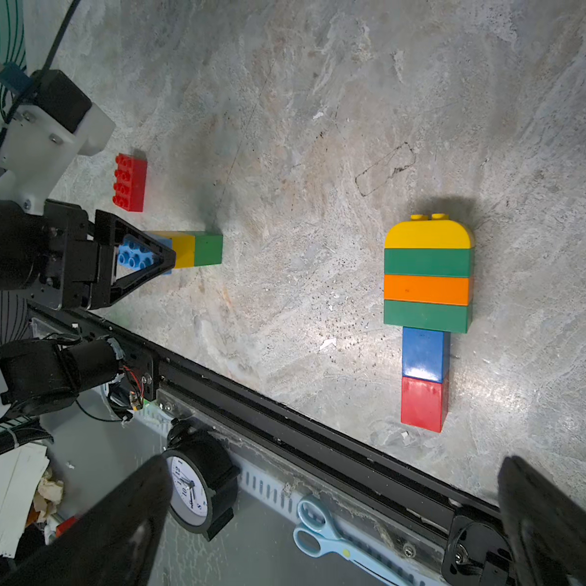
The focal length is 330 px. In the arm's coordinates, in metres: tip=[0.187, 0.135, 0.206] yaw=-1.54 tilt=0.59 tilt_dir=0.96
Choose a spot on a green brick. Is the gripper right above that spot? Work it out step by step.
Green brick: pixel (427, 316)
Where the gripper would land: (441, 335)
Error right in the image: about -0.011 m
Error up in the image: about 0.013 m
Image right, in the arm's axes = (cos(yaw), sin(yaw)) = (cos(-1.54), sin(-1.54)) = (0.031, -1.000)
Image up, in the arm's axes = (-sin(yaw), cos(yaw)) = (1.000, 0.031)
Move = error right * image right + error up * image up = -0.011 * (0.031, -1.000) + 0.013 * (1.000, 0.031) = (0.013, 0.011) m
New position = tip + move = (0.187, 0.135) + (0.013, 0.011) = (0.200, 0.146) m
Length of the move = sqrt(0.013^2 + 0.011^2) = 0.017 m
Lined up (within 0.02 m)? 0.017 < 0.02, so yes
